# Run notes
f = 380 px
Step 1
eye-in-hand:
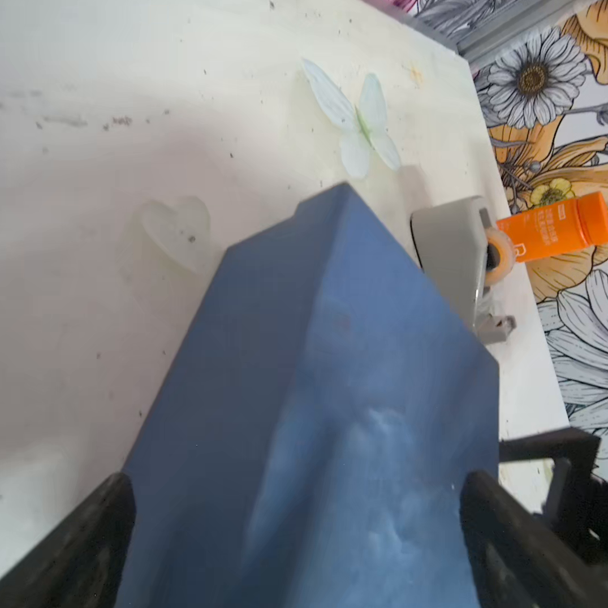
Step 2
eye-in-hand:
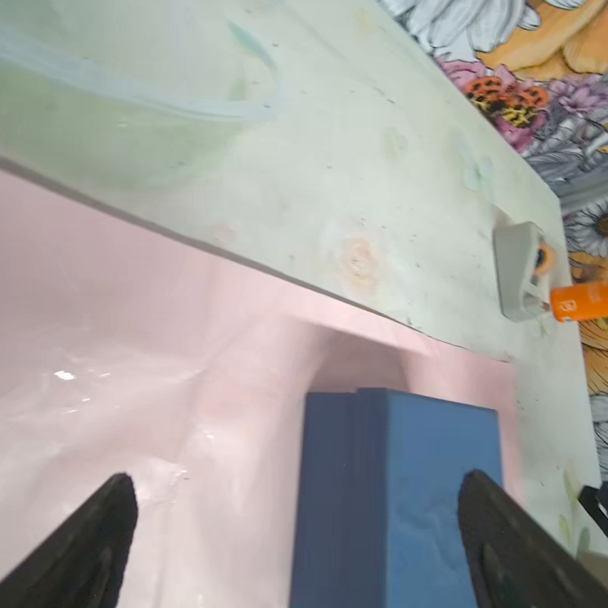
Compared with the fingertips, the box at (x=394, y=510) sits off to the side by 5.0 centimeters right.
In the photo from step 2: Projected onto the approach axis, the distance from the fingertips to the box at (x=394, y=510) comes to 6.5 centimeters.
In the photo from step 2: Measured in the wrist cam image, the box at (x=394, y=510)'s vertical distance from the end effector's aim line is 10.3 centimeters down.
